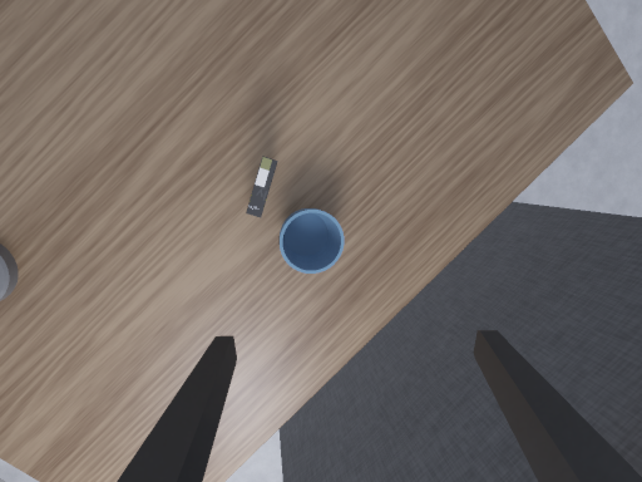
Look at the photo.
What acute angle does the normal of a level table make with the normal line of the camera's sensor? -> About 15 degrees
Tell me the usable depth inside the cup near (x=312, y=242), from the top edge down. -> About 5.7 centimetres
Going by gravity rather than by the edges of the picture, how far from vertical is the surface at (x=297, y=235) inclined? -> About 90 degrees
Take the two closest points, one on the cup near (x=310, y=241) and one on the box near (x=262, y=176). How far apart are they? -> About 3.0 centimetres
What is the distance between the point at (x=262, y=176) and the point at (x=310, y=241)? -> About 13.9 centimetres
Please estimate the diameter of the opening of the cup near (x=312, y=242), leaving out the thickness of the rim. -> About 7.2 centimetres
